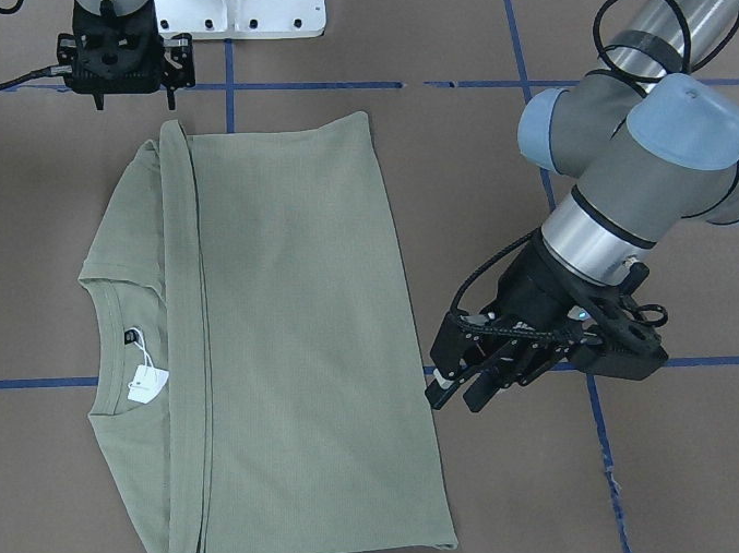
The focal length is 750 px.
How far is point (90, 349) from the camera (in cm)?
84.1
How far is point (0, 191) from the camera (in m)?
0.919
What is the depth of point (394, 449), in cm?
79.1
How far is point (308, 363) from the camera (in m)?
0.834
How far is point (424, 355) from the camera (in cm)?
85.1
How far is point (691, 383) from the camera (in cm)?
85.2
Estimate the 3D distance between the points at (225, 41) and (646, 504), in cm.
76.3
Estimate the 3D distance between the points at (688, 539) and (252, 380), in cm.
48.2
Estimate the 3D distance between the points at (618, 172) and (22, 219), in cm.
66.3
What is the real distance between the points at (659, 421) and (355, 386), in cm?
34.3
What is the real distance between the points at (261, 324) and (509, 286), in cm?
31.5
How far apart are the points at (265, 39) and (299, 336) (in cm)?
43.2
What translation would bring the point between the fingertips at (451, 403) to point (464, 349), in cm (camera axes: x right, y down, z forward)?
-0.6, -5.7, -7.5
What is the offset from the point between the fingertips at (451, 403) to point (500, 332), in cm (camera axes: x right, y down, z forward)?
2.4, -7.1, -7.6
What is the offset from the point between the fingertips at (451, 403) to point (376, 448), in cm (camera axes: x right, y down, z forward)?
-5.9, 6.4, 9.4
